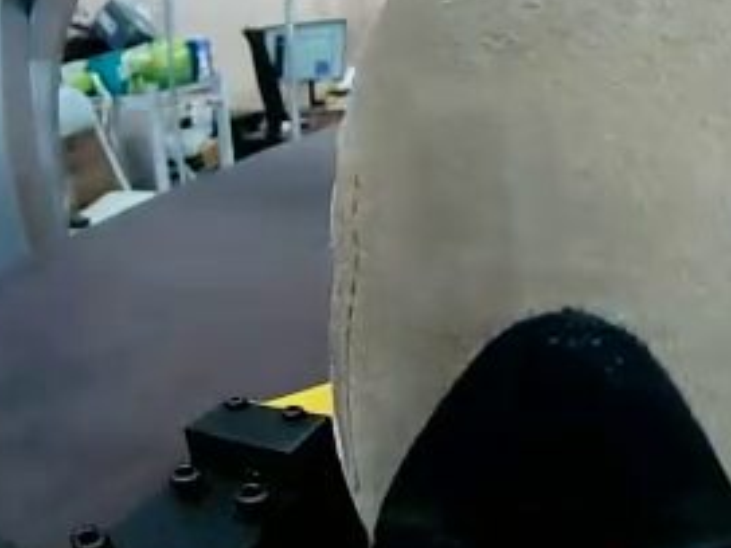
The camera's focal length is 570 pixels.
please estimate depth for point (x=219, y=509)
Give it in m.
0.074 metres
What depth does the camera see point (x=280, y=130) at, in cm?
193.9 centimetres
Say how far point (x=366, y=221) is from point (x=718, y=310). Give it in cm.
4.1 centimetres
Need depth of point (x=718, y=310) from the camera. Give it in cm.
4.9 centimetres
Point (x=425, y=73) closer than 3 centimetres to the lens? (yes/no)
No
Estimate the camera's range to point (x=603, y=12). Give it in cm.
5.1 centimetres
